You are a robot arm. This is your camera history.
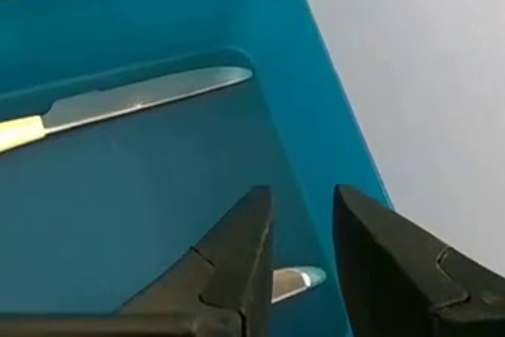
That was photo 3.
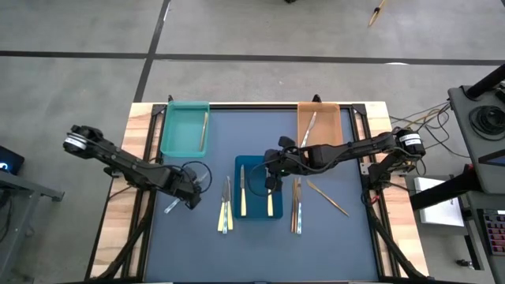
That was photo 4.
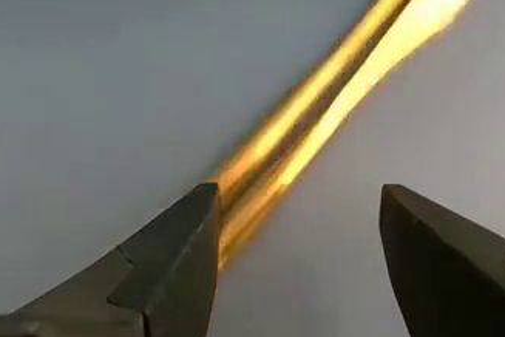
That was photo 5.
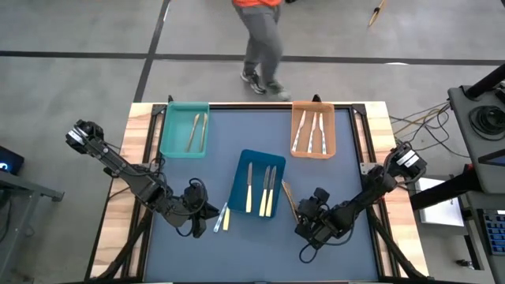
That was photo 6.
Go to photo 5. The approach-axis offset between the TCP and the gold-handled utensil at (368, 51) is 4 centimeters.
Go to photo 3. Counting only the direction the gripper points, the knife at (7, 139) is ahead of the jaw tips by 12 centimeters.
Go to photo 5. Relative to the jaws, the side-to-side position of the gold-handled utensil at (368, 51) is 2 centimeters to the right.
